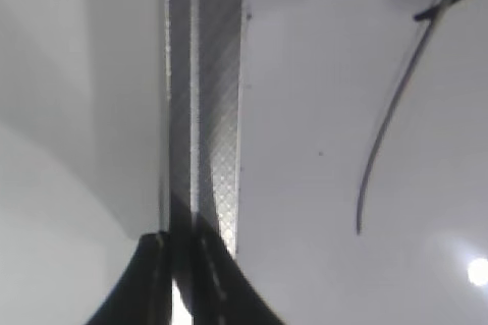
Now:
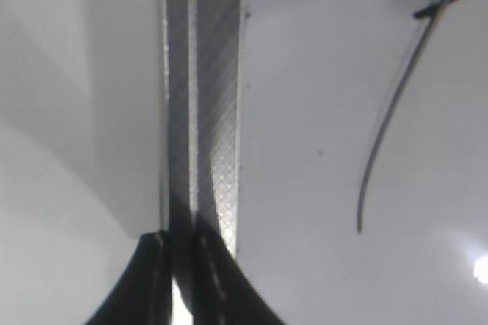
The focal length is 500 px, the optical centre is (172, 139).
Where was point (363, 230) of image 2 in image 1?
[362, 232]
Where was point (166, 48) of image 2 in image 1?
[168, 49]
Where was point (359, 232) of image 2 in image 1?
[357, 234]
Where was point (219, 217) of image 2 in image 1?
[219, 218]
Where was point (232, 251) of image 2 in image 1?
[232, 251]
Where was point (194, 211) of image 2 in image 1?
[194, 212]
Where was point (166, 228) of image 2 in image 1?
[166, 229]
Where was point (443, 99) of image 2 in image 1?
[442, 101]
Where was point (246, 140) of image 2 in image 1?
[246, 141]
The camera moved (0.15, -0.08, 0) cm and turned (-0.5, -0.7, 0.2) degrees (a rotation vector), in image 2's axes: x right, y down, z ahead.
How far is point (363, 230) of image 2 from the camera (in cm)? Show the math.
Same point in image 1: (362, 232)
Lens distortion: small
With the camera's turn undone = (362, 232) rotated by (0.5, 0.7, -0.2) degrees = (369, 227)
Parallax in x = 369 − 363 = 6 px, too small to triangulate
Depth by eye ≈ 12.8 cm
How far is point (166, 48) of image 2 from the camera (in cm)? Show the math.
Same point in image 1: (168, 49)
Lens distortion: small
With the camera's turn undone = (168, 49) rotated by (0.5, 0.7, -0.2) degrees = (174, 44)
Parallax in x = 174 − 166 = 8 px, too small to triangulate
Depth by eye ≈ 10.3 cm
